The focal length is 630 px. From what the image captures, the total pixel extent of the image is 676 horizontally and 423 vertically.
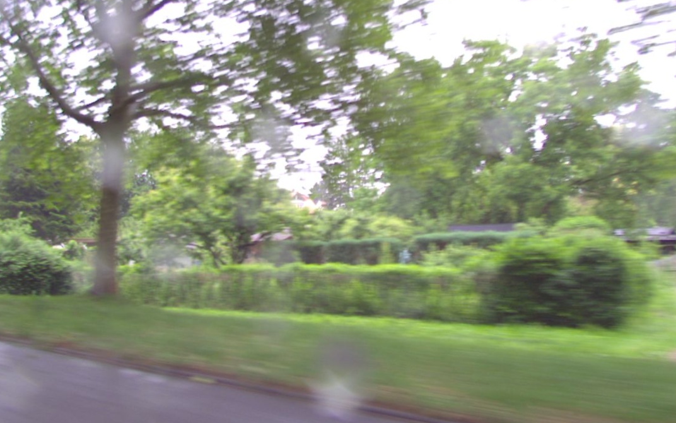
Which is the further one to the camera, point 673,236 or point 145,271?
point 673,236

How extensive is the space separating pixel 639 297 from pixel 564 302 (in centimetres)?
194

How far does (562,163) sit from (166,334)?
37.6m

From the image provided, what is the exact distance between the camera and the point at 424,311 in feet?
68.0

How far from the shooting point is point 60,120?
18330 mm

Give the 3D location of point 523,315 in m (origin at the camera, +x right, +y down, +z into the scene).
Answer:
(5.51, 3.04, 19.35)

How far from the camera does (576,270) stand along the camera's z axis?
1844 cm

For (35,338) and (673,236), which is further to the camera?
(673,236)

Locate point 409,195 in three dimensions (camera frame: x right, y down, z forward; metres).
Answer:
(4.94, -1.05, 45.11)

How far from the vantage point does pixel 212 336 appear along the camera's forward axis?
854 cm

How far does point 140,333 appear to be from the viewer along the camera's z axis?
8.86 meters

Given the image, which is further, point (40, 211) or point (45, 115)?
point (40, 211)

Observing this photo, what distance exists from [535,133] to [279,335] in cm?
3785

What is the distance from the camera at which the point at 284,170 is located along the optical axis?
20038 millimetres

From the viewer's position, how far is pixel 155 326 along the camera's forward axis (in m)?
9.29

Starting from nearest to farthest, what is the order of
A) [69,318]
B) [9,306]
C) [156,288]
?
[69,318] < [9,306] < [156,288]

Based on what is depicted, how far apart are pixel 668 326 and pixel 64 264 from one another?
25.0 metres

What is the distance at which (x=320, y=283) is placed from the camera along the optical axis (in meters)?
24.0

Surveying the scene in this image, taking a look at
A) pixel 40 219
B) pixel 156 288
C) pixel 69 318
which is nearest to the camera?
pixel 69 318

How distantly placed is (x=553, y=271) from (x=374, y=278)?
6.34m

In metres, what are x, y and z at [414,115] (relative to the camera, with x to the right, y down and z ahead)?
(1.60, -1.97, 13.67)

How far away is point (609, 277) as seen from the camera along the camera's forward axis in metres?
18.0

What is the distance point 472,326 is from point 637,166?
2873 cm
